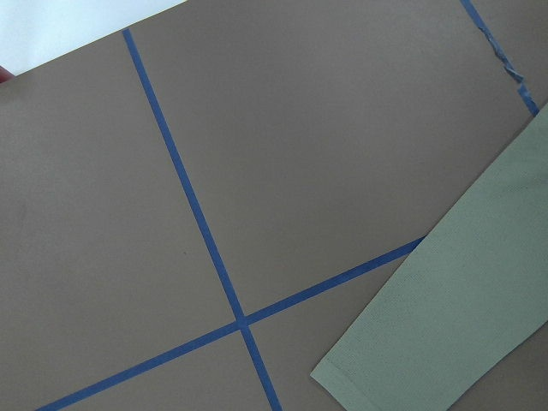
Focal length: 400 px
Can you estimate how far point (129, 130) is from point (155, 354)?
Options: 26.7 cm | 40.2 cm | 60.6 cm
26.7 cm
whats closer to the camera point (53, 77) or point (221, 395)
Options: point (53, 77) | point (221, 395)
point (221, 395)
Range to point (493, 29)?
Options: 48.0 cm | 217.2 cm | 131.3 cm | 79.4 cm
48.0 cm
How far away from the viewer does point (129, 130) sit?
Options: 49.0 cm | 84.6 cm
49.0 cm
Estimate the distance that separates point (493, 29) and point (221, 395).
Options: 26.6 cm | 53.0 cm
53.0 cm
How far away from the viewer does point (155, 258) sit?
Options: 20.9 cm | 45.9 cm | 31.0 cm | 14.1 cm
45.9 cm
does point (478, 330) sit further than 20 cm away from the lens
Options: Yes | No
Yes
